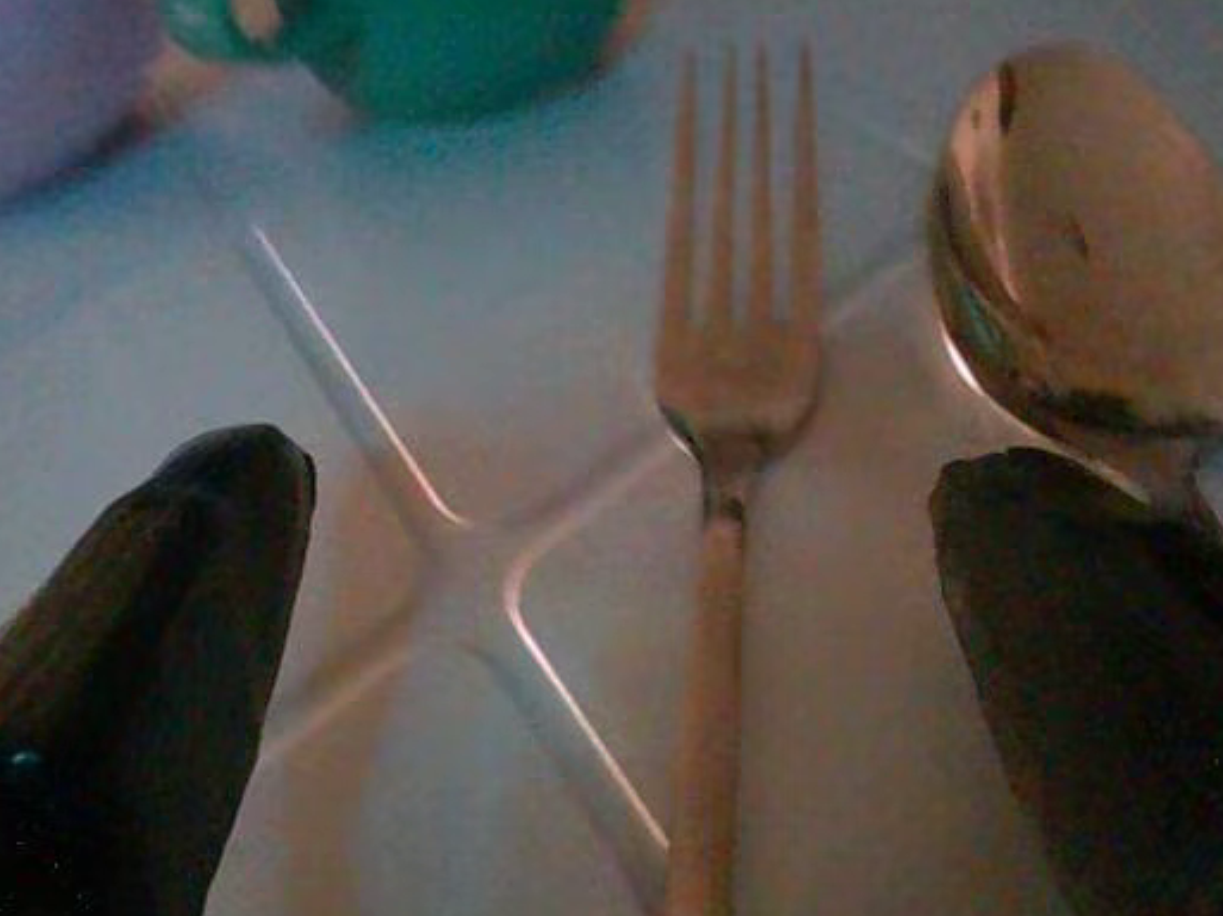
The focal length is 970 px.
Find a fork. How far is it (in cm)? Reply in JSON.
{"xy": [725, 483], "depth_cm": 12.0}
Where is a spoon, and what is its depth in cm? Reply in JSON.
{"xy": [1097, 258], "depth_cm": 12.0}
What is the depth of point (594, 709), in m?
0.103
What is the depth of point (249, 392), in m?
0.150
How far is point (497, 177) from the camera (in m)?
0.179
